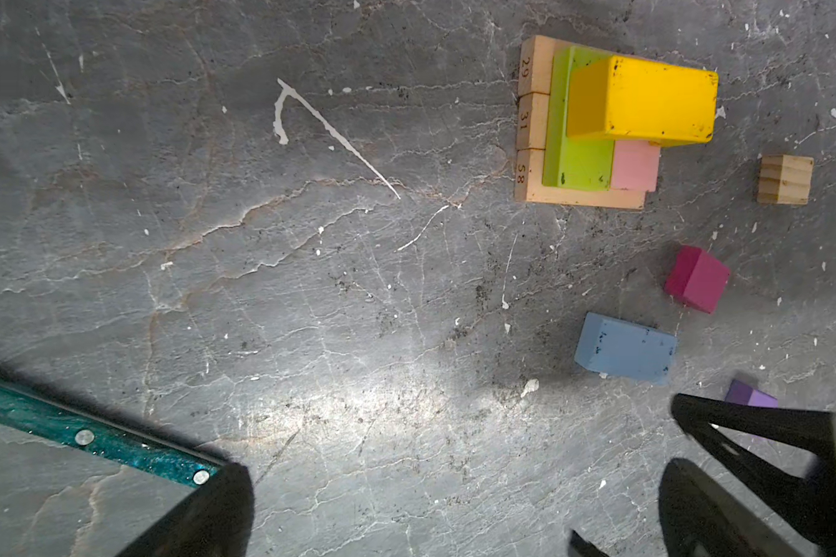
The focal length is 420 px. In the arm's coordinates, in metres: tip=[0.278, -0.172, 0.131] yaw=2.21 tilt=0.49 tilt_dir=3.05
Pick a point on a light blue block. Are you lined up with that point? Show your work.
Light blue block: at (626, 347)
Spot straight below the gripper: (370, 333)
Gap right in the image ≈ 0.146 m
Gap up in the image ≈ -0.019 m
Image right, in the arm's axes = (cos(yaw), sin(yaw)) = (cos(2.21), sin(2.21)) = (-0.597, 0.803)
Image up, in the arm's axes = (-sin(yaw), cos(yaw)) = (-0.803, -0.597)
Move = gap right × image right + gap up × image up = 0.146 × (-0.597, 0.803) + (-0.019) × (-0.803, -0.597) = (-0.072, 0.129) m
Goal = tip + move = (0.278, -0.172) + (-0.072, 0.129) = (0.206, -0.043) m
Distance to move = √((-0.072)² + 0.129²) = 0.148 m
Lined up (within 0.02 m)? 0.148 ≥ 0.02, so no
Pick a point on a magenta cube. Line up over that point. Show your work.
Magenta cube: at (696, 277)
Spot straight below the gripper: (370, 333)
Gap right in the image ≈ 0.195 m
Gap up in the image ≈ 0.017 m
Image right, in the arm's axes = (cos(yaw), sin(yaw)) = (cos(2.21), sin(2.21)) = (-0.597, 0.803)
Image up, in the arm's axes = (-sin(yaw), cos(yaw)) = (-0.803, -0.597)
Move = gap right × image right + gap up × image up = 0.195 × (-0.597, 0.803) + 0.017 × (-0.803, -0.597) = (-0.130, 0.146) m
Goal = tip + move = (0.278, -0.172) + (-0.130, 0.146) = (0.148, -0.026) m
Distance to move = √((-0.130)² + 0.146²) = 0.195 m
Lined up to begin with (within 0.02 m)? 0.195 ≥ 0.02, so no
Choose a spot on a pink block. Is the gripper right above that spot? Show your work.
Pink block: at (635, 167)
Spot straight below the gripper: (370, 333)
Gap right in the image ≈ 0.129 m
Gap up in the image ≈ 0.076 m
Image right, in the arm's axes = (cos(yaw), sin(yaw)) = (cos(2.21), sin(2.21)) = (-0.597, 0.803)
Image up, in the arm's axes = (-sin(yaw), cos(yaw)) = (-0.803, -0.597)
Move = gap right × image right + gap up × image up = 0.129 × (-0.597, 0.803) + 0.076 × (-0.803, -0.597) = (-0.138, 0.058) m
Goal = tip + move = (0.278, -0.172) + (-0.138, 0.058) = (0.140, -0.114) m
Distance to move = √((-0.138)² + 0.058²) = 0.150 m
Lined up (within 0.02 m)? 0.150 ≥ 0.02, so no
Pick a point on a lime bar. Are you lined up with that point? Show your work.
Lime bar: at (577, 156)
Spot straight below the gripper: (370, 333)
Gap right in the image ≈ 0.093 m
Gap up in the image ≈ 0.080 m
Image right, in the arm's axes = (cos(yaw), sin(yaw)) = (cos(2.21), sin(2.21)) = (-0.597, 0.803)
Image up, in the arm's axes = (-sin(yaw), cos(yaw)) = (-0.803, -0.597)
Move = gap right × image right + gap up × image up = 0.093 × (-0.597, 0.803) + 0.080 × (-0.803, -0.597) = (-0.120, 0.027) m
Goal = tip + move = (0.278, -0.172) + (-0.120, 0.027) = (0.158, -0.145) m
Distance to move = √((-0.120)² + 0.027²) = 0.123 m
Lined up (within 0.02 m)? 0.123 ≥ 0.02, so no
